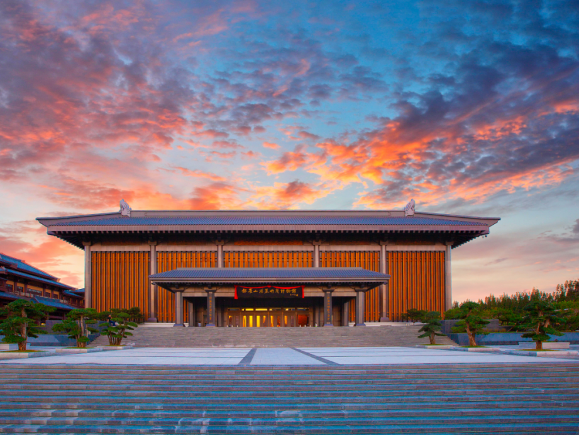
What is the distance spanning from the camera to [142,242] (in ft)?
122

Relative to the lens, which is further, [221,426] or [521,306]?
[521,306]

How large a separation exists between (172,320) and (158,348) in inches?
506

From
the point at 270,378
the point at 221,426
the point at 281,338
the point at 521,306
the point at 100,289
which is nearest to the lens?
the point at 221,426

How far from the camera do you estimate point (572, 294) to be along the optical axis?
156 ft

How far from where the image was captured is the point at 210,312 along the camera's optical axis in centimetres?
3095

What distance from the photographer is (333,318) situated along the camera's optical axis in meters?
36.8

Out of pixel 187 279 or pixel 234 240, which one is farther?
pixel 234 240

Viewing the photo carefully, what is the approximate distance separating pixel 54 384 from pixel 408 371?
8.48m

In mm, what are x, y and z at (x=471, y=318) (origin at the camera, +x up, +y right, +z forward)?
(-4492, 8060, 21194)

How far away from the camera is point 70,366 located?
11802mm

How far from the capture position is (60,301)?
64401mm

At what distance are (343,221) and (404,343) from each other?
45.8 feet

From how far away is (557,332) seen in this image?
18.0m

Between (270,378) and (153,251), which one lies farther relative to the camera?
(153,251)

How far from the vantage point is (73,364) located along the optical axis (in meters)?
12.0

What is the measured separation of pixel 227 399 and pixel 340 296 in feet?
75.8

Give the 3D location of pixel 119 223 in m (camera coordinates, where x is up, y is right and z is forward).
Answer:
(-0.50, -13.12, 35.91)

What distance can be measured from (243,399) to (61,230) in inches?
1173

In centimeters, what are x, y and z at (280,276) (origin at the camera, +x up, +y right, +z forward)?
(-400, -60, 3175)

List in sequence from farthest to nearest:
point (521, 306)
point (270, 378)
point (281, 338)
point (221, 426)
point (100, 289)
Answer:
point (521, 306) > point (100, 289) > point (281, 338) > point (270, 378) > point (221, 426)

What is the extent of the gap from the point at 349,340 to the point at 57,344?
16.1m

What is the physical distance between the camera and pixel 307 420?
942 centimetres
